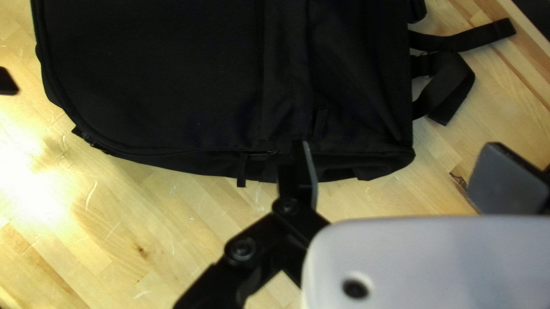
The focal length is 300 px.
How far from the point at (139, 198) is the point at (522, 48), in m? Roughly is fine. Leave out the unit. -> 0.56
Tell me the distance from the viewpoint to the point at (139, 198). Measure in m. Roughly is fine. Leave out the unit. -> 0.38
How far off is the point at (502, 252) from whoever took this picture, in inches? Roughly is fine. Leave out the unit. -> 3
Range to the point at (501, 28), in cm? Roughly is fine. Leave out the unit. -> 41
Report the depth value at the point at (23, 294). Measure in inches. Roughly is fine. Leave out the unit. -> 15
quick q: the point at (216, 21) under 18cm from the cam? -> no
